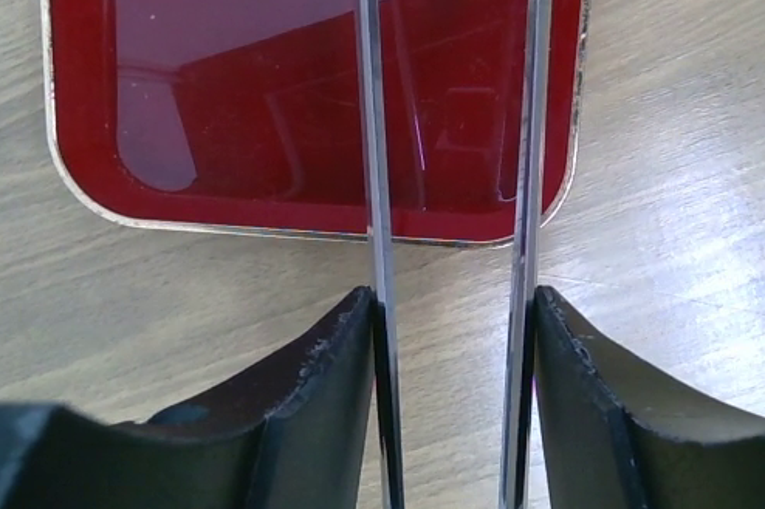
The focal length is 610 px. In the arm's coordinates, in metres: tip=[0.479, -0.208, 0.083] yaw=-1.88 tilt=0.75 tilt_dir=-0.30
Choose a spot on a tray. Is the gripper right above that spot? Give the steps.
Tray: pixel (192, 40)
Spot straight below the gripper: (457, 255)
Gap right in the picture: about -0.089 m
Gap up in the picture: about 0.074 m
Picture right, in the arm's axes = (cos(yaw), sin(yaw)) = (cos(-1.88), sin(-1.88)) = (-0.304, -0.953)
Picture up, in the arm's axes = (-sin(yaw), cos(yaw)) = (0.953, -0.304)
Move = gap right * picture right + gap up * picture up = -0.089 * (-0.304, -0.953) + 0.074 * (0.953, -0.304) = (0.098, 0.062) m
Target = tip + move = (0.479, -0.208) + (0.098, 0.062) = (0.577, -0.146) m
Distance to move = sqrt(0.098^2 + 0.062^2) = 0.116 m
Lined up (within 0.02 m)? 0.116 >= 0.02, so no
